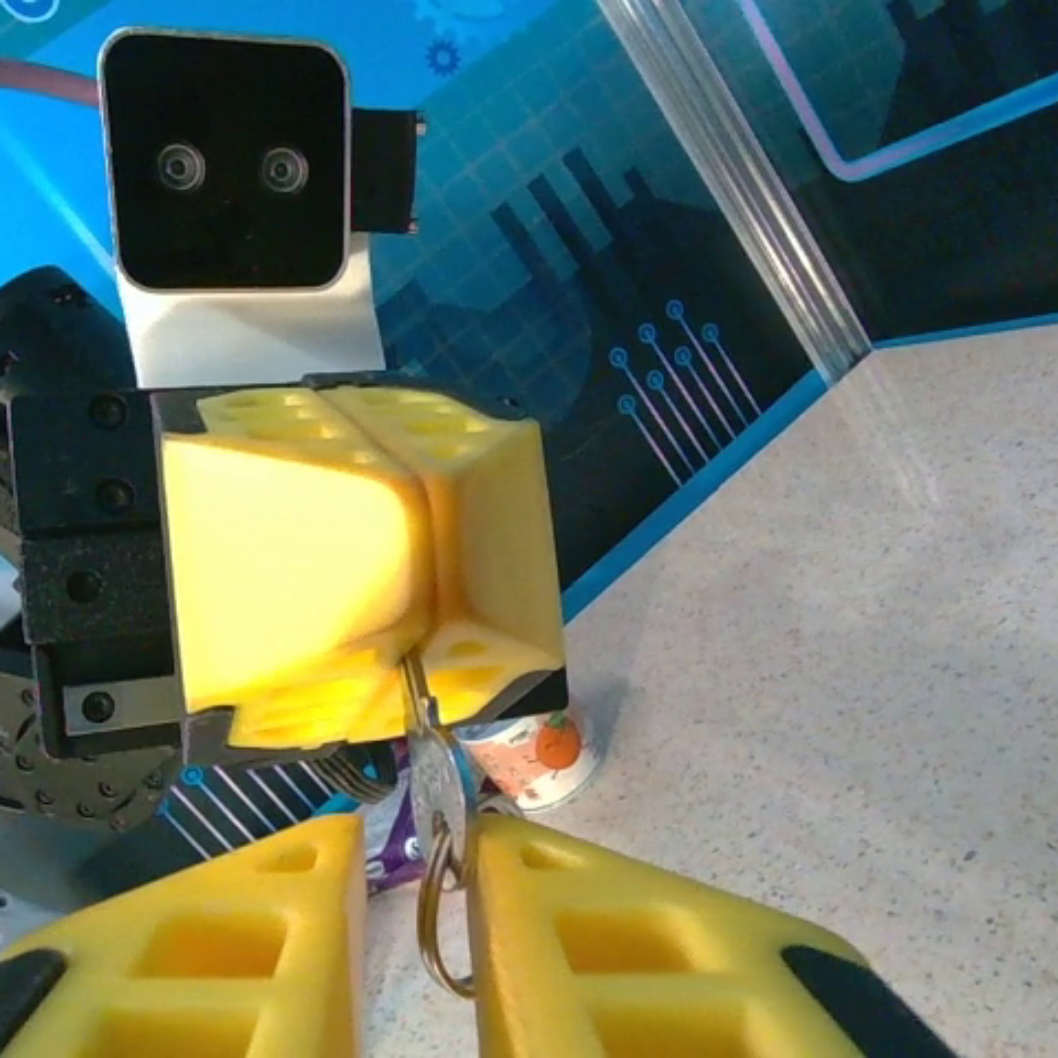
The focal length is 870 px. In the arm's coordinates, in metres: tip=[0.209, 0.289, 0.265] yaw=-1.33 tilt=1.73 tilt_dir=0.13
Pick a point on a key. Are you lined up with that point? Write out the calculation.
Key: at (415, 673)
Where the gripper would land if lowered vertically: (415, 858)
Error right in the image ≈ 0.011 m
Error up in the image ≈ 0.008 m
Image right, in the arm's axes = (cos(yaw), sin(yaw)) = (cos(-1.33), sin(-1.33)) = (0.238, -0.971)
Image up, in the arm's axes = (-sin(yaw), cos(yaw)) = (0.971, 0.238)
Move = error right · image right + error up · image up = 0.011 · (0.238, -0.971) + 0.008 · (0.971, 0.238) = (0.010, -0.009) m
New position = tip + move = (0.209, 0.289) + (0.010, -0.009) = (0.219, 0.280) m
Length of the move = √(0.010² + (-0.009)²) = 0.013 m
Lined up (within 0.02 m)? 0.013 < 0.02, so yes
